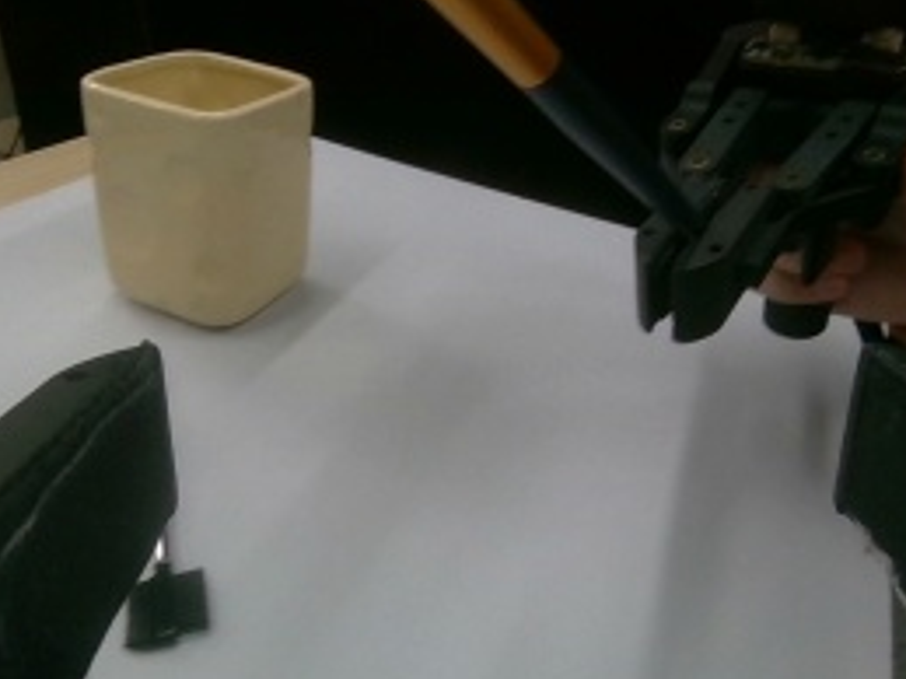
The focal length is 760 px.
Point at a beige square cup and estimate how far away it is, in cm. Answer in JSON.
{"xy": [197, 117], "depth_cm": 30.9}
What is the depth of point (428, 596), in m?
0.260
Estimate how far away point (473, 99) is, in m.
1.075
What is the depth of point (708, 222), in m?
0.185
